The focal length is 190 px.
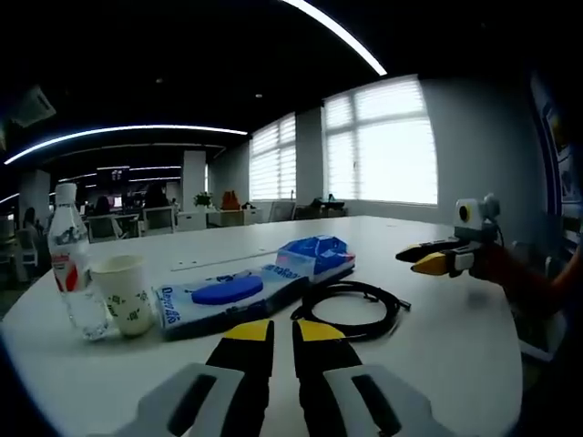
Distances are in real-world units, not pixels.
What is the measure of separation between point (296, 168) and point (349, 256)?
3.183 m

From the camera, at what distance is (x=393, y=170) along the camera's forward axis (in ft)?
6.877

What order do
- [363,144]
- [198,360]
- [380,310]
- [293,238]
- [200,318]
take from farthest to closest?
[363,144] → [293,238] → [380,310] → [200,318] → [198,360]

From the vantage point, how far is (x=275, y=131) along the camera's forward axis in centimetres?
377.8

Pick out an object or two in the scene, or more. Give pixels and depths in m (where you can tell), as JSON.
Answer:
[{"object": "white table", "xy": [455, 346]}, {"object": "paper cup", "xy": [123, 293]}, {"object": "blue packet", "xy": [316, 255], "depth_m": 0.348}, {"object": "coiled black cable", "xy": [351, 305]}, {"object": "long blue-and-white flat pack", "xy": [228, 293], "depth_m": 0.242}, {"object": "clear water bottle", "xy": [71, 264]}]

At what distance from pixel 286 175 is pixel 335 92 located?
184.0 cm

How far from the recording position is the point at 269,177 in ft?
13.337

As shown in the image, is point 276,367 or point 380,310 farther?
point 380,310

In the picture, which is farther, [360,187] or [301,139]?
[301,139]

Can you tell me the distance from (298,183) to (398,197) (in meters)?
1.770

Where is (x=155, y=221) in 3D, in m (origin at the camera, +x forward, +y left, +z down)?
(2.140, 1.781, -0.118)

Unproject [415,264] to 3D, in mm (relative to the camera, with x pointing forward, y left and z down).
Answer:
(206, -163, 43)

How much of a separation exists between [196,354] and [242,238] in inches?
23.34

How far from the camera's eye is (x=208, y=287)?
26.1 centimetres

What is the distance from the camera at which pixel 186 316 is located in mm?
188

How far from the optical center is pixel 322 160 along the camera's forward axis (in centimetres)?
287.5

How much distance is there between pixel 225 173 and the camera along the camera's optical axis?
17.488 feet

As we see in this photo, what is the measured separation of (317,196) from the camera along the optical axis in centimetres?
303.7
